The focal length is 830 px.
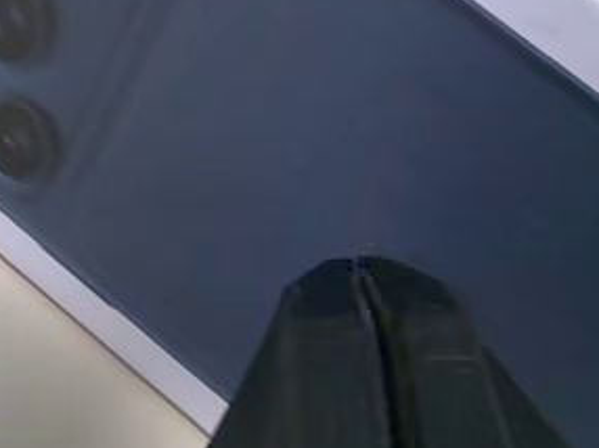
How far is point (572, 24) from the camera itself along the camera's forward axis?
0.09 m

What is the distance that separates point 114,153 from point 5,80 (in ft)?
0.07

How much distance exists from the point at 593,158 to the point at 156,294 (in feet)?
0.22

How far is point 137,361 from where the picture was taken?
0.439 feet

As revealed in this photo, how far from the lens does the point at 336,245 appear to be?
11.1 centimetres

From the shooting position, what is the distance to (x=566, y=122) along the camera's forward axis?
0.09 metres

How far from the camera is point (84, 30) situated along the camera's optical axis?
0.375ft

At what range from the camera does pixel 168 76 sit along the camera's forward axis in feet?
0.37

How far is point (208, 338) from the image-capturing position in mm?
127

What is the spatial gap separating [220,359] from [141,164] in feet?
0.11

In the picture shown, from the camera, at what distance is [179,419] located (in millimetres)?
131

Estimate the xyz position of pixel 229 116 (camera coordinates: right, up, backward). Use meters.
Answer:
(-0.009, 0.014, -0.111)

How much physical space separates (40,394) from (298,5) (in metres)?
0.07

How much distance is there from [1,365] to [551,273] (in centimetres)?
7.9

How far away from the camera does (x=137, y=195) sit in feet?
0.40

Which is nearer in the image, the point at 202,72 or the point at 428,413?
the point at 428,413

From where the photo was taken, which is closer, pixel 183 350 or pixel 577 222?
pixel 577 222

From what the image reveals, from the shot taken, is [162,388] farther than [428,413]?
Yes

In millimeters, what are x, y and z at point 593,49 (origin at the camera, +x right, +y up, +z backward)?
(32, 19, -90)

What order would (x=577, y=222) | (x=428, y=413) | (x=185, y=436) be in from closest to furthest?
(x=428, y=413) → (x=577, y=222) → (x=185, y=436)

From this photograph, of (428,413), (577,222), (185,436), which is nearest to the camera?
(428,413)

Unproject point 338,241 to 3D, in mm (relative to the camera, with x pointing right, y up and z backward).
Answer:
(5, -2, -110)
